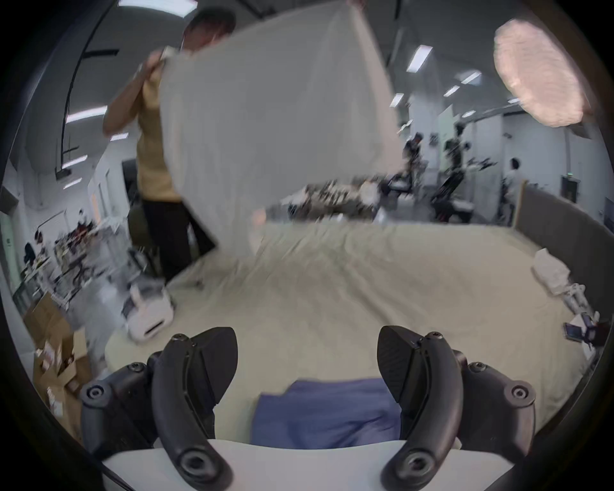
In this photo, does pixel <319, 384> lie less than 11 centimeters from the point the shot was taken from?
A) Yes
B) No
B)

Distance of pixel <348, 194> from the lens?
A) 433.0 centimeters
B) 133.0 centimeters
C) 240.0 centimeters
B)

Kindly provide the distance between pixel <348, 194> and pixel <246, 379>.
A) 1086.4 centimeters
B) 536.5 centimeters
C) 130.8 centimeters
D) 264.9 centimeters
C)

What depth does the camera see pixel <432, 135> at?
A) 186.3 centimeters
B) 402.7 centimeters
B)

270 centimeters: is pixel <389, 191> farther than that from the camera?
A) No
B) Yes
B)

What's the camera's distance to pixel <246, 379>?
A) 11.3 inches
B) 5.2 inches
A)

